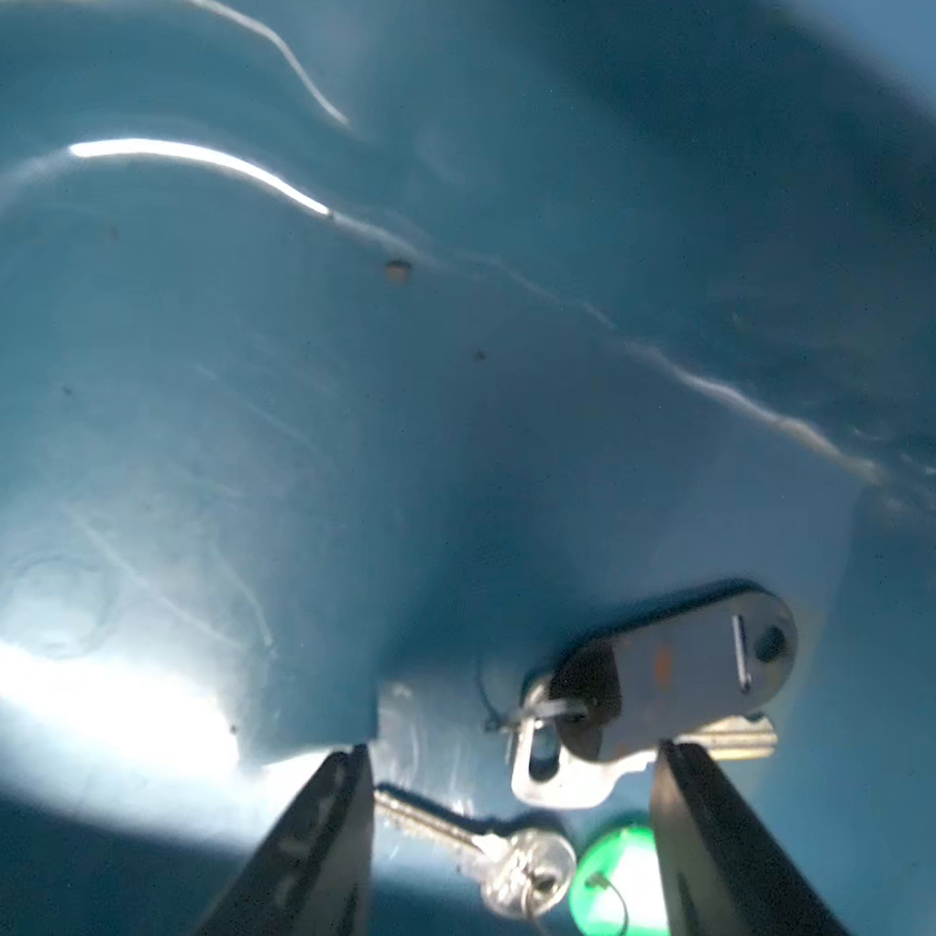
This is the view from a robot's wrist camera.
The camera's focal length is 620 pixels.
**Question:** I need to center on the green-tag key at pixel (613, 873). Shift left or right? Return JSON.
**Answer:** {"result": "right"}

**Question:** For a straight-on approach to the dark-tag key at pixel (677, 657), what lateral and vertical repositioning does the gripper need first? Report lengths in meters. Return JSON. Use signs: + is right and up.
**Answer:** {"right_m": 0.027, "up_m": 0.008}

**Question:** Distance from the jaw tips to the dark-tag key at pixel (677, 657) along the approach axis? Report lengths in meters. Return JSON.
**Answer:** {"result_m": 0.022}

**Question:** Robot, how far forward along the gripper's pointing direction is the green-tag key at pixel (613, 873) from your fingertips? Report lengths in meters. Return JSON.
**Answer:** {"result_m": 0.011}

